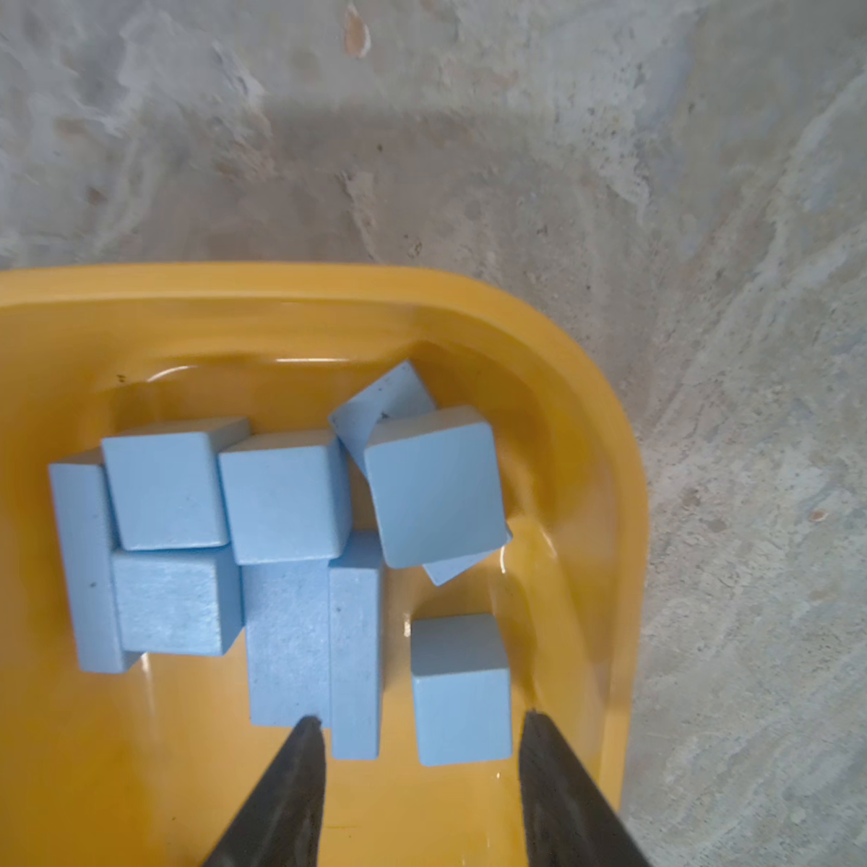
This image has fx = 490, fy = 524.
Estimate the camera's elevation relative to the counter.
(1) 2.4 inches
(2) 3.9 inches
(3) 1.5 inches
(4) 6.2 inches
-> 4
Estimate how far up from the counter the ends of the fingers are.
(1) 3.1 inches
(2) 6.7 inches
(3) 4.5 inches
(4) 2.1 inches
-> 1
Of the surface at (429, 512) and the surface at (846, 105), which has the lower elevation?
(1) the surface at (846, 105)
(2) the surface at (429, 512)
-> 1
